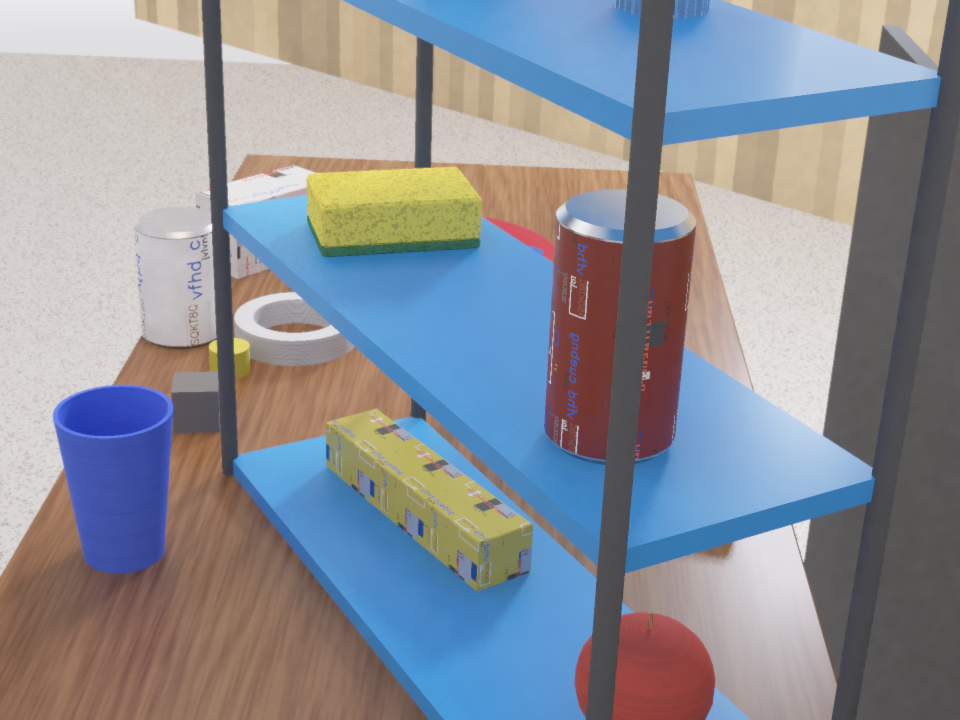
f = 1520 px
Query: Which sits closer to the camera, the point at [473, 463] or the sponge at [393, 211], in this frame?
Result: the sponge at [393, 211]
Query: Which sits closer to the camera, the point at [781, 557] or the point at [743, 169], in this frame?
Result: the point at [781, 557]
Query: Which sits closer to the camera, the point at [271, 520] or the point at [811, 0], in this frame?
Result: the point at [271, 520]
